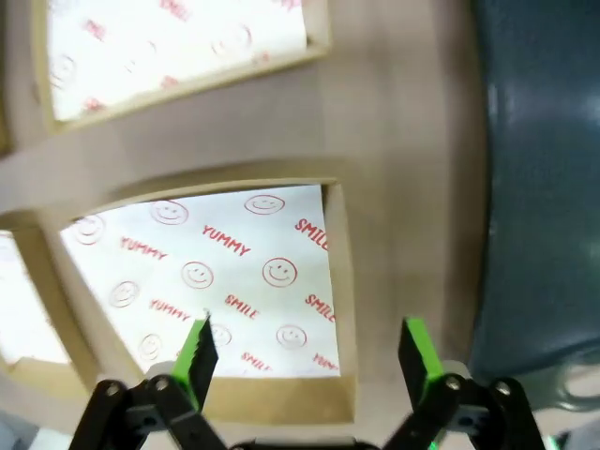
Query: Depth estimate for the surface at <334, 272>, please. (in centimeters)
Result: 17.3 cm
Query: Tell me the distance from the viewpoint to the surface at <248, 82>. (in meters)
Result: 0.140 m
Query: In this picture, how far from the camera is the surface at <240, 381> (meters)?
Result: 0.210 m
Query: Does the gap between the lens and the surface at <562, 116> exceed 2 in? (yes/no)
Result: yes
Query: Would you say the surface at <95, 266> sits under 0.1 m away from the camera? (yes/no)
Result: no
